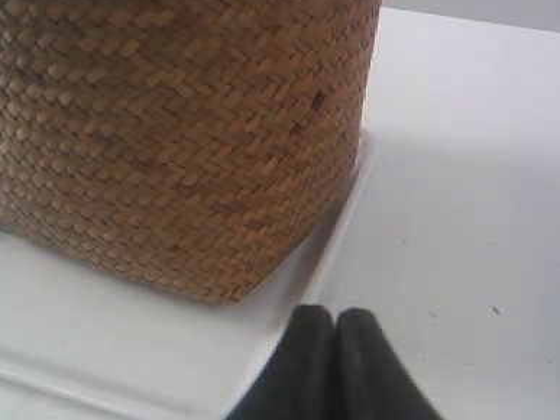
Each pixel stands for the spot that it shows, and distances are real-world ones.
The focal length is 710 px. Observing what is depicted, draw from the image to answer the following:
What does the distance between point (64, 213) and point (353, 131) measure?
0.484ft

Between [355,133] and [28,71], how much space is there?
17.2 cm

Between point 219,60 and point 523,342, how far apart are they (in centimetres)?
19.4

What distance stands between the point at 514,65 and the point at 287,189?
351mm

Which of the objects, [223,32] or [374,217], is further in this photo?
[374,217]

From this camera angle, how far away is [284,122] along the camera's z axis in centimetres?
29.5

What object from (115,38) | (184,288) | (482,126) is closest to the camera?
(115,38)

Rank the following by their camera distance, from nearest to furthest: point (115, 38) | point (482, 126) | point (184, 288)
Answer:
1. point (115, 38)
2. point (184, 288)
3. point (482, 126)

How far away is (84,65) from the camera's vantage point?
26.6cm

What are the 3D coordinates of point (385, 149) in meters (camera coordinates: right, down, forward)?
(0.071, -0.040, 0.472)

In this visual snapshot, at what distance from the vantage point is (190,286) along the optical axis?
334 mm

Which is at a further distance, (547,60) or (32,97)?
(547,60)

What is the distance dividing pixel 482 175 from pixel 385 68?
0.162 metres

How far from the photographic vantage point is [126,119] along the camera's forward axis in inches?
10.98

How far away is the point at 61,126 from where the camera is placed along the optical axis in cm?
28.9

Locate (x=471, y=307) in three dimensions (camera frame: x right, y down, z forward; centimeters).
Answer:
(9.5, 4.9, 35.3)

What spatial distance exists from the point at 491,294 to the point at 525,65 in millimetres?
302

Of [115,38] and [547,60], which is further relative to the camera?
[547,60]

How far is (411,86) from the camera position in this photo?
55.0 centimetres

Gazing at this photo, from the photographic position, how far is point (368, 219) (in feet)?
1.341

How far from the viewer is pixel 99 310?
0.345 m

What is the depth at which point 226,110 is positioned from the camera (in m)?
0.279

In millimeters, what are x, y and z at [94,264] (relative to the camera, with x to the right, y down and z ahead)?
(-88, 25, 350)
